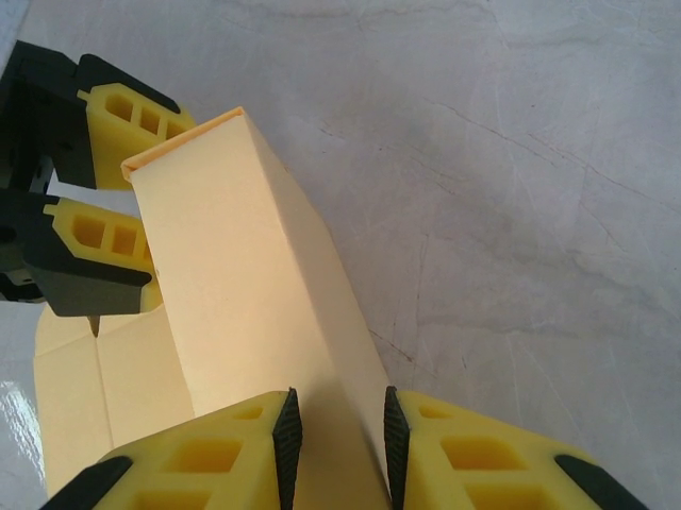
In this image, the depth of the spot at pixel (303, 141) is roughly 0.23 meters.
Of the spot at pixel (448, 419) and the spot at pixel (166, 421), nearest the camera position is the spot at pixel (448, 419).
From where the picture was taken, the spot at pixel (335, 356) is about 0.10 meters away.
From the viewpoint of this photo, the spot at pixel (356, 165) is 0.22 meters away.
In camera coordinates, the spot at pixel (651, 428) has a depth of 0.16 meters.
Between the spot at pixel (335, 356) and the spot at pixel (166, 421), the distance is 0.14 meters.
